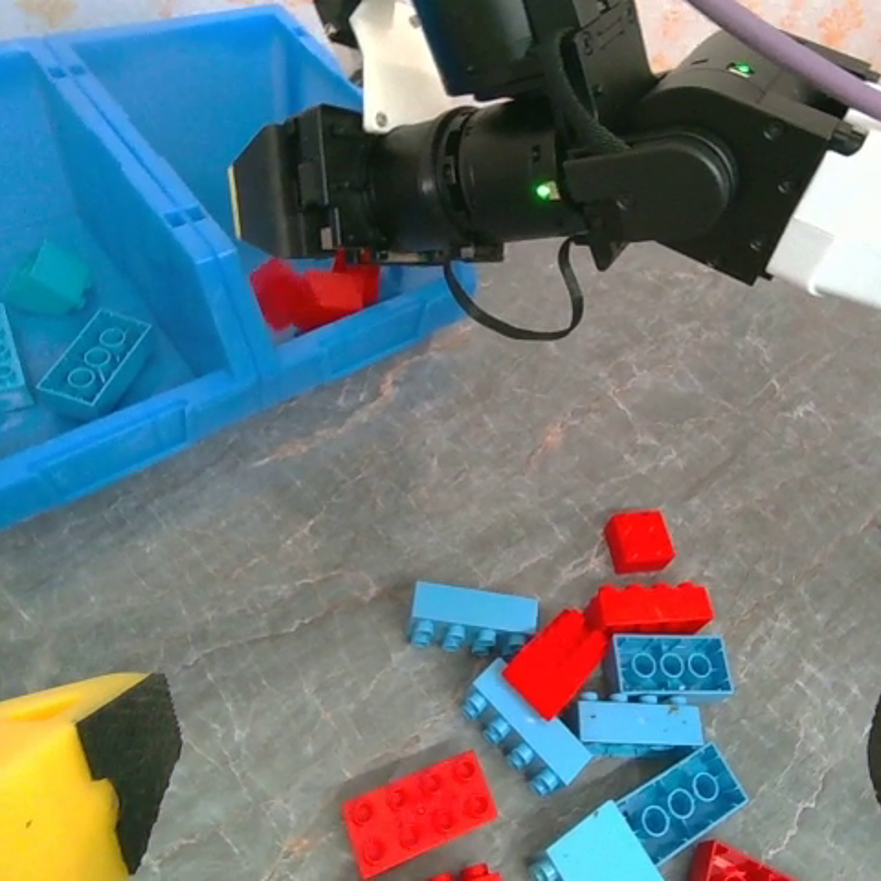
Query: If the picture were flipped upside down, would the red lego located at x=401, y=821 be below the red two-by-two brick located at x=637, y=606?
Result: No.
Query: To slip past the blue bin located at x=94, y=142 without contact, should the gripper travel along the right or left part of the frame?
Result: Right.
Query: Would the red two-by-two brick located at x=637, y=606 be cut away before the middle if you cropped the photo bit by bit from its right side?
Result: Yes.
